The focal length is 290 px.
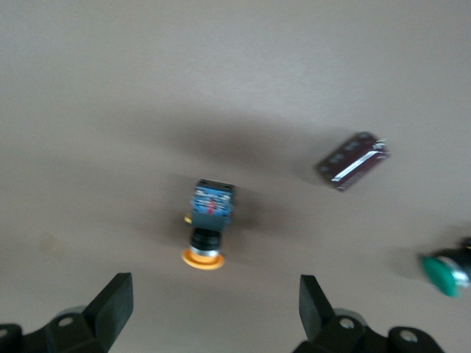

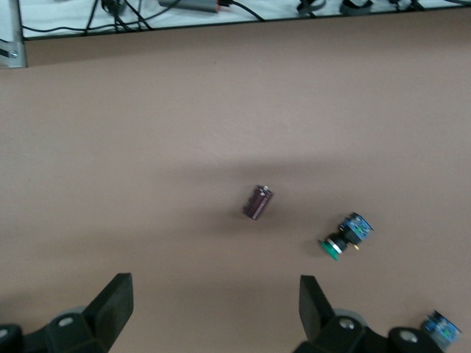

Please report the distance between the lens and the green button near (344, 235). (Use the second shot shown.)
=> approximately 45.1 cm
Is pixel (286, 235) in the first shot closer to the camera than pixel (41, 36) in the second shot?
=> yes
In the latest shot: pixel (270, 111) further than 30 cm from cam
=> yes
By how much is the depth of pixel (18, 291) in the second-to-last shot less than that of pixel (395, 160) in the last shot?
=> 13.6 cm
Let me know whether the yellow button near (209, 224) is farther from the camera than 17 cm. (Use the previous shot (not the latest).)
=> yes
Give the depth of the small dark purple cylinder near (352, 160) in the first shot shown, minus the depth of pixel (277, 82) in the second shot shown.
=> -21.6 cm
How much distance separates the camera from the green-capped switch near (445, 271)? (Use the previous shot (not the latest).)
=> approximately 25.9 cm
